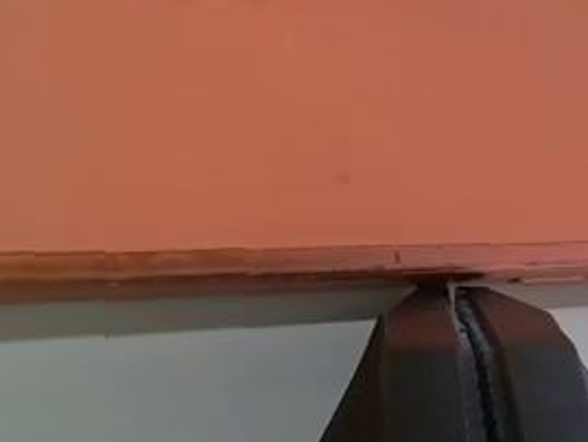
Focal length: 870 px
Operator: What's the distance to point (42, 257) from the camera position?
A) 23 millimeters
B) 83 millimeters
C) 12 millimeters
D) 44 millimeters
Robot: B
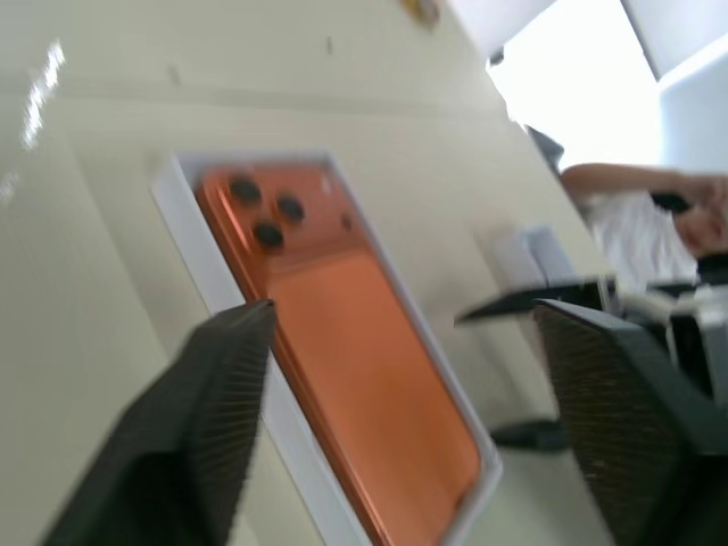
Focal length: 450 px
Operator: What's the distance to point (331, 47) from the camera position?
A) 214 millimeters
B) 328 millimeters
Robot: B
